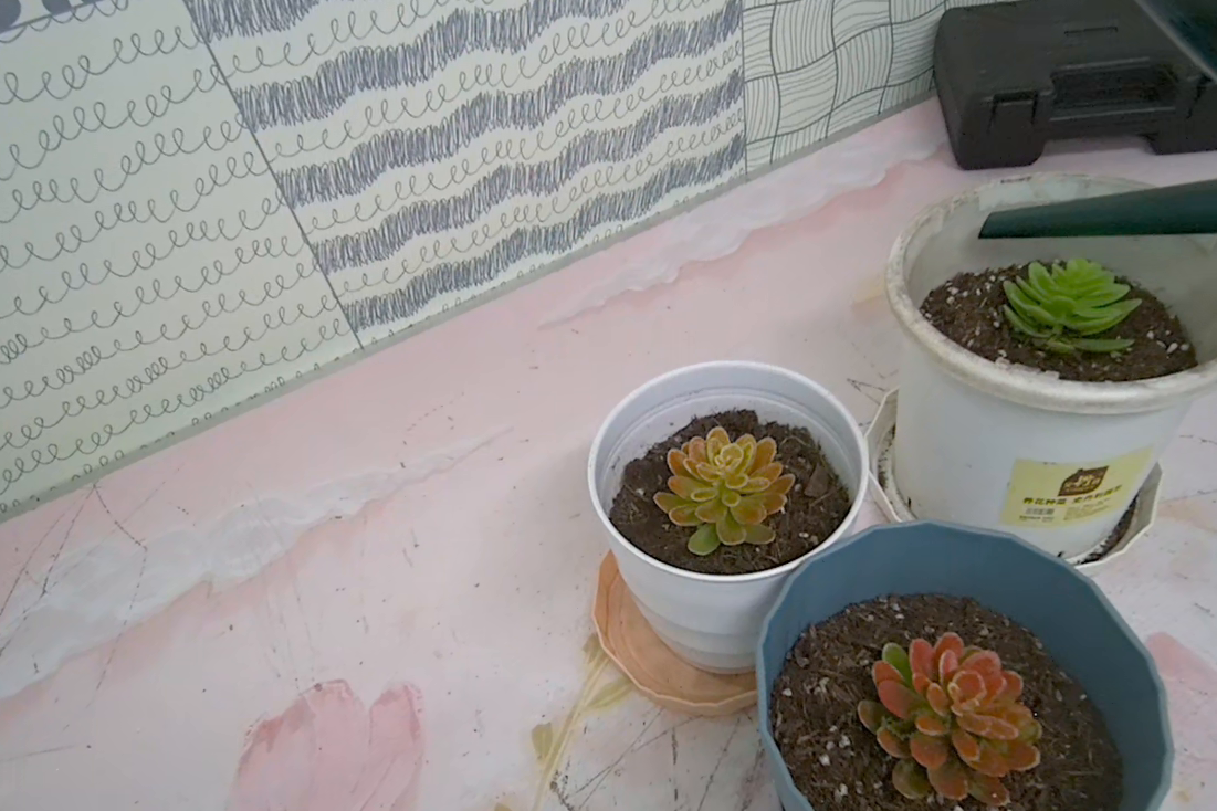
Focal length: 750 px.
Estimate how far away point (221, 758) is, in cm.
43.2
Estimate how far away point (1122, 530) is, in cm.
43.0
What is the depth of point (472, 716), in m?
0.424
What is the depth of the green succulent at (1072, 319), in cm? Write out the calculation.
Real size ~ 4.6 cm
Endpoints: (1069, 260), (1074, 353)
Size in the image = sqrt((1074 - 1069)**2 + (353 - 260)**2) = 93 px
Depth = focal length * real size / size in the image = 750 * 4.6 / 93 = 37.1 cm
